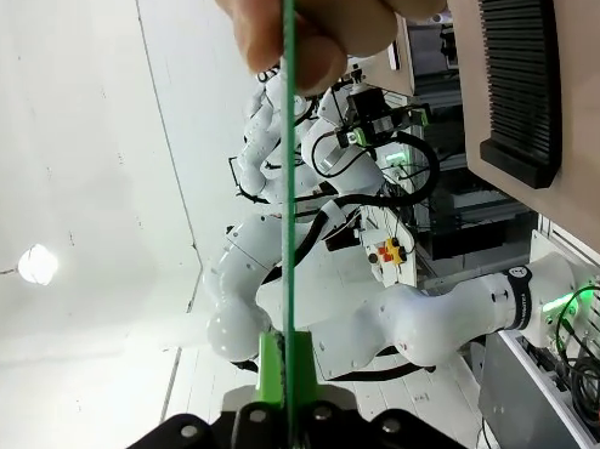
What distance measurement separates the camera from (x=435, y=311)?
74.2 cm

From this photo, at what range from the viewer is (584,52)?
1.438ft

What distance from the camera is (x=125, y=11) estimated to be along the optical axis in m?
4.32

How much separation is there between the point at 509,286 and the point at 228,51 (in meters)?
4.61

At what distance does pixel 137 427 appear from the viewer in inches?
117.50

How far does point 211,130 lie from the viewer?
497.4 cm

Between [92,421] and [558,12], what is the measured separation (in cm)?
380.0

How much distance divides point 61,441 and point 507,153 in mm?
3652

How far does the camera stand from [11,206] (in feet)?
15.71

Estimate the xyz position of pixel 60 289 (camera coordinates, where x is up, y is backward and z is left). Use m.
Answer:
(-0.870, -5.274, 3.250)

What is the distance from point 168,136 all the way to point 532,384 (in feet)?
15.62

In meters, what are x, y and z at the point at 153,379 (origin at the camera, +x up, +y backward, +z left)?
(-1.362, -3.529, 1.278)

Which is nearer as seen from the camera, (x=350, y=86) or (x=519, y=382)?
(x=350, y=86)

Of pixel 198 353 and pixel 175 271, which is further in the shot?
pixel 175 271

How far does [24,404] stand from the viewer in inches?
127.39

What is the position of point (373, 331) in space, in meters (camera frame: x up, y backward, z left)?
(-0.196, -0.781, -0.137)

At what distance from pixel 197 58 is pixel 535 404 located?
4.77 metres

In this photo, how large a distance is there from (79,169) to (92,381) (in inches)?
103.22

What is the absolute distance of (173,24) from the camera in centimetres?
447.6

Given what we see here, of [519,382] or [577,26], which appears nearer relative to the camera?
[577,26]

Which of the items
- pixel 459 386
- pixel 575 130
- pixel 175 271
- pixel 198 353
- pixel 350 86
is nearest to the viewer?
pixel 575 130

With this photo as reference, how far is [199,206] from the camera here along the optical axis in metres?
5.27

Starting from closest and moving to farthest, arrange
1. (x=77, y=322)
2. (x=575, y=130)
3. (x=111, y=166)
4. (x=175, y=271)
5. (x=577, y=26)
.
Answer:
1. (x=577, y=26)
2. (x=575, y=130)
3. (x=77, y=322)
4. (x=111, y=166)
5. (x=175, y=271)
